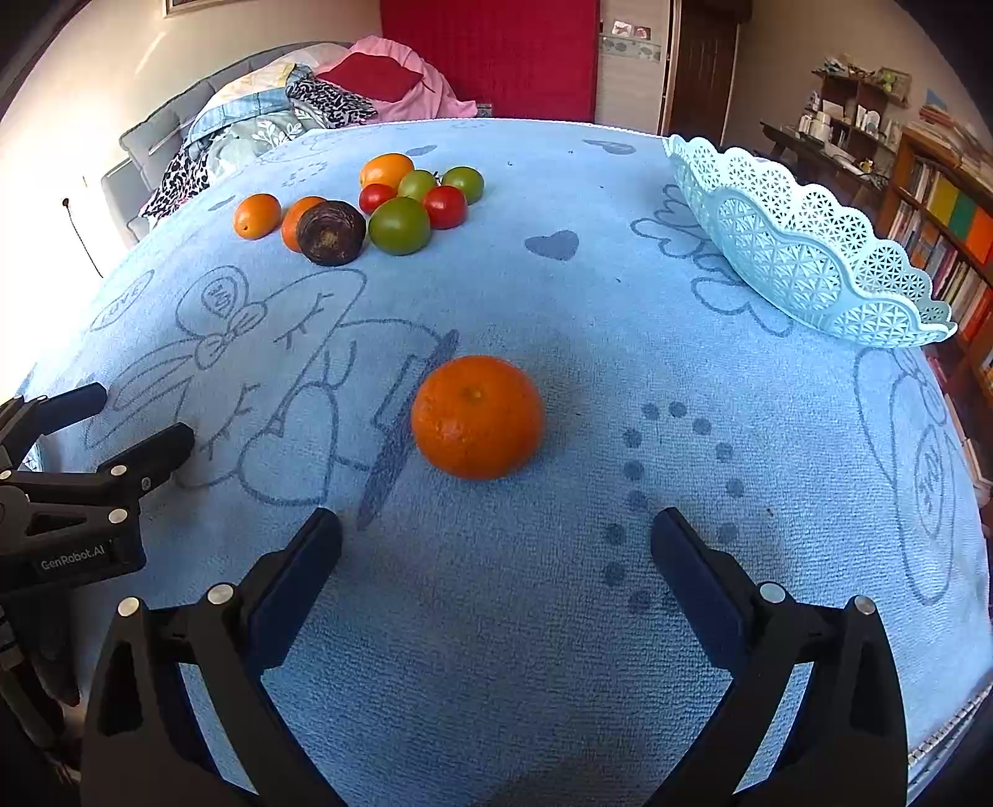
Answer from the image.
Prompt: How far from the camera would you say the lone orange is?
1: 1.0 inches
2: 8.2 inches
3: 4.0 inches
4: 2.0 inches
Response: 3

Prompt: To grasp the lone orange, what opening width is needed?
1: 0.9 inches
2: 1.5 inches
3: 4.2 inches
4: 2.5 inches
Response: 2

